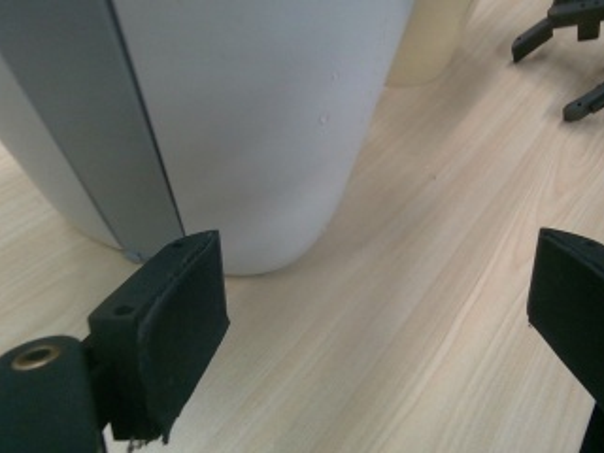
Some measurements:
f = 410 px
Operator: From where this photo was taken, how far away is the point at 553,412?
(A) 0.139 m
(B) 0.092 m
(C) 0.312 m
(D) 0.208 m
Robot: D
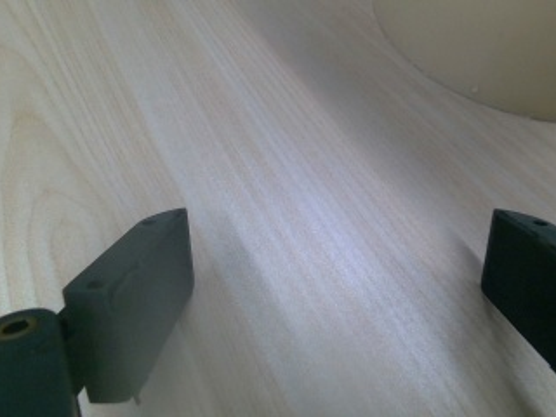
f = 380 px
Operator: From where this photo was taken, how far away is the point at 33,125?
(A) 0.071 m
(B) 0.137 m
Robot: B
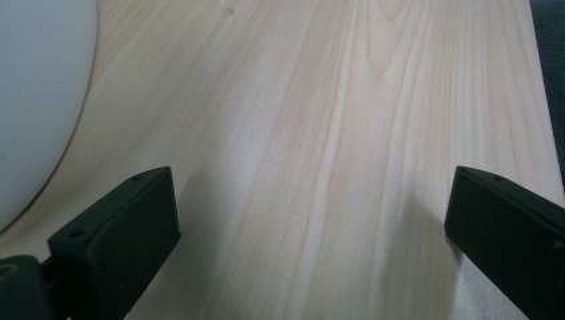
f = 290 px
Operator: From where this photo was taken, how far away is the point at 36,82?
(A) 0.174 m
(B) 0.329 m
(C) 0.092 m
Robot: C
